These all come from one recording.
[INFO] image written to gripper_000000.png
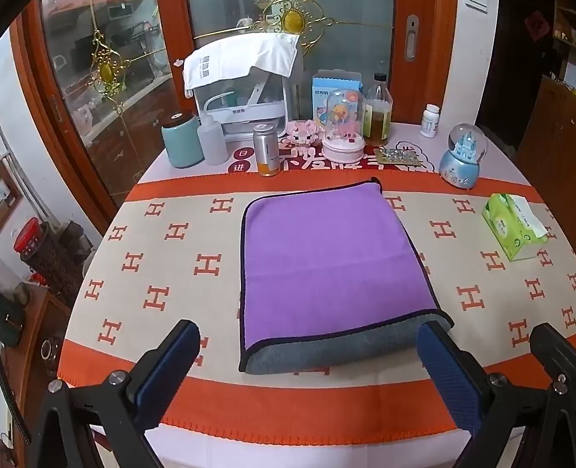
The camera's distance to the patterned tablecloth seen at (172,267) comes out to 43.3 centimetres.
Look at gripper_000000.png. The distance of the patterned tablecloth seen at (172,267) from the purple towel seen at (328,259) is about 27.4 centimetres.
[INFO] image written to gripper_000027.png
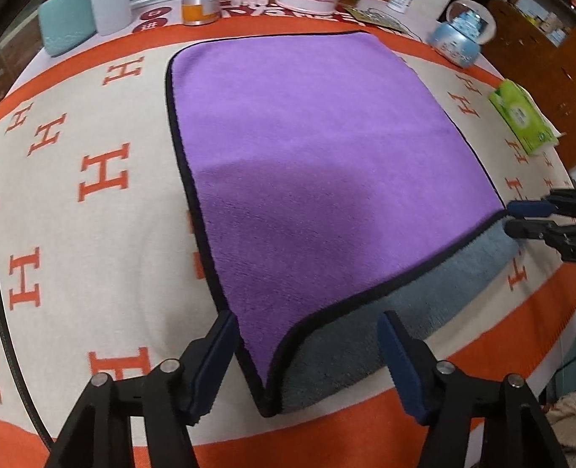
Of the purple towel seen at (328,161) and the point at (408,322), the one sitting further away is the purple towel seen at (328,161).
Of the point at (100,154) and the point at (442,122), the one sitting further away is the point at (442,122).
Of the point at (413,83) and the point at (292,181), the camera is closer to the point at (292,181).
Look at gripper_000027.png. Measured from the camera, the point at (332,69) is 23.2 centimetres away.
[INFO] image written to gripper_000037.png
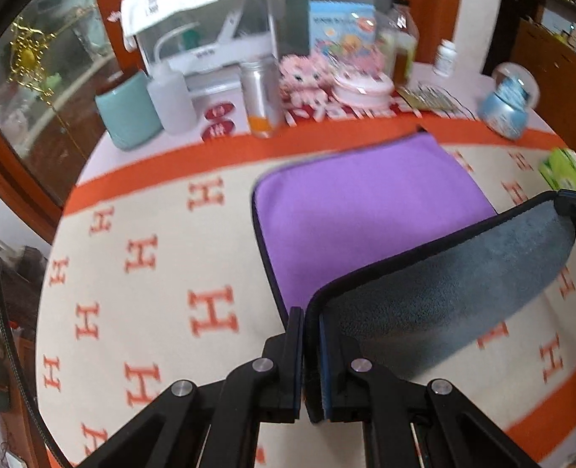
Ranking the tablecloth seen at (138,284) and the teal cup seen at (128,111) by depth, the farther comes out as the teal cup.
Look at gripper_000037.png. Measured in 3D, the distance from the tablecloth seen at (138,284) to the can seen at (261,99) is 27.4 centimetres.
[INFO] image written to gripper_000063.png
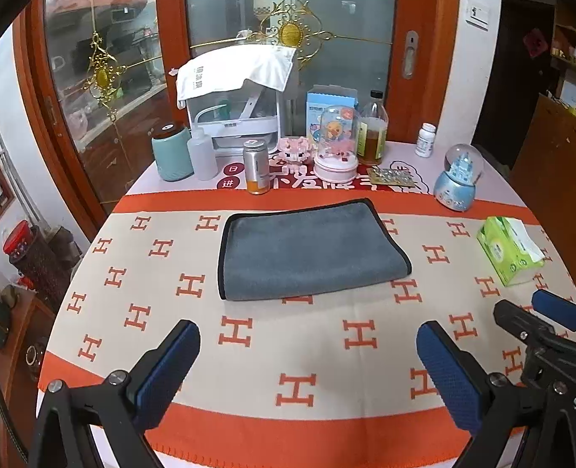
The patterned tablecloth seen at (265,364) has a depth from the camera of 30.9 centimetres.
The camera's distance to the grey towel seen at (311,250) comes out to 43.2 centimetres.
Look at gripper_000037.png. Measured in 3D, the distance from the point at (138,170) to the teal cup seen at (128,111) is 10.8 centimetres.
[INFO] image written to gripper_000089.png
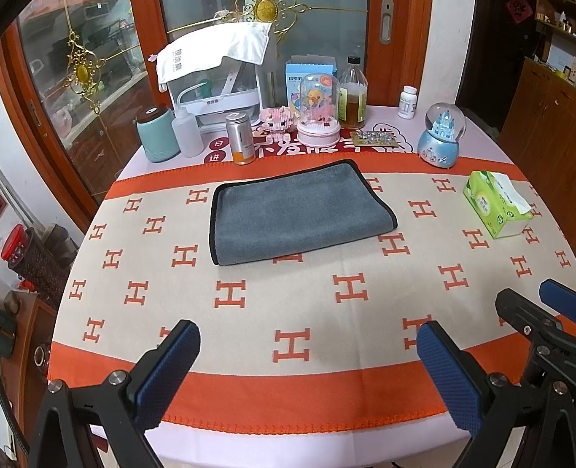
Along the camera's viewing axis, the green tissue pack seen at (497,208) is 36.3 centimetres out.
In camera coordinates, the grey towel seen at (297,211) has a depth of 44.9 centimetres.
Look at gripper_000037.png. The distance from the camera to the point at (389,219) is 26.1 centimetres.
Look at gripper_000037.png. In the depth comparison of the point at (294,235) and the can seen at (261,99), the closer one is the point at (294,235).
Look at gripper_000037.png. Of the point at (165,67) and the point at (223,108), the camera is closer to the point at (165,67).
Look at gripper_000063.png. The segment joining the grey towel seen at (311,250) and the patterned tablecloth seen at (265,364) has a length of 20.1 centimetres.
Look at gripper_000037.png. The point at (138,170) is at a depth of 35.8 centimetres.
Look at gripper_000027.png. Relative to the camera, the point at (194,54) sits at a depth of 20.8 centimetres.
